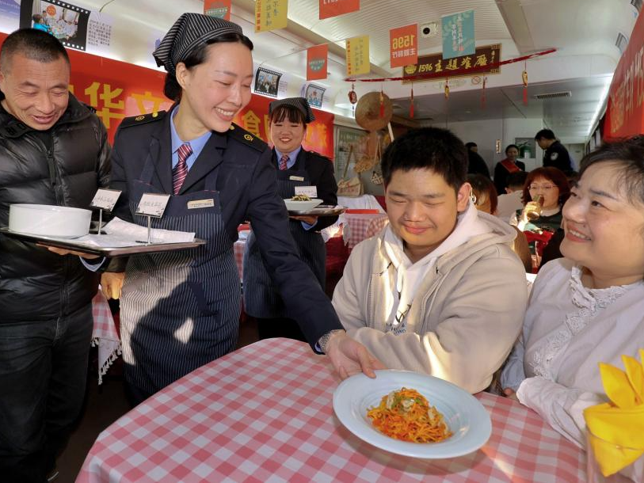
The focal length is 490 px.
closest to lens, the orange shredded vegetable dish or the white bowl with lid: the orange shredded vegetable dish
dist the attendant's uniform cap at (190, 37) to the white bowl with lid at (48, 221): 56.2cm
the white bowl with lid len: 19.3cm
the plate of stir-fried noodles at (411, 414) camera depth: 85.8cm
